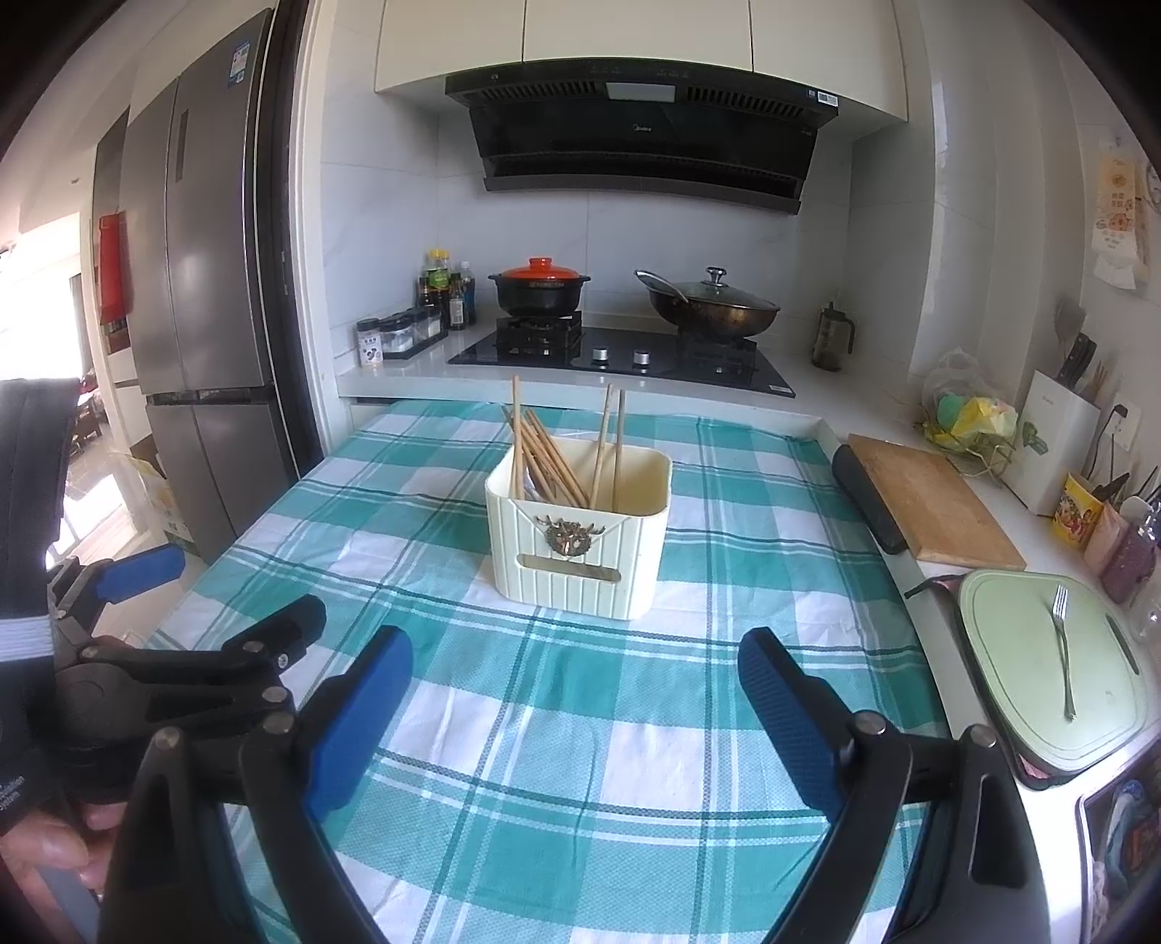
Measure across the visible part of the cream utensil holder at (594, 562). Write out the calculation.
Real size ≈ 15.6 cm
Edge pixels: (487, 514), (663, 537)
Size in pixels = √((663 − 487)² + (537 − 514)²) = 177 px
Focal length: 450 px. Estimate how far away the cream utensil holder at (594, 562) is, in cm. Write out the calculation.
Depth = focal length × real size ÷ size in pixels = 450 × 15.6 ÷ 177 = 39.7 cm
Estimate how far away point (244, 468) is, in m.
1.025
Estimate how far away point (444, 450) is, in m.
0.708
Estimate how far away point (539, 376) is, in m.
0.857
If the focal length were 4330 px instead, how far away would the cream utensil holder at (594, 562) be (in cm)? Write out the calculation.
Depth = focal length × real size ÷ size in pixels = 4330 × 15.6 ÷ 177 = 381.6 cm
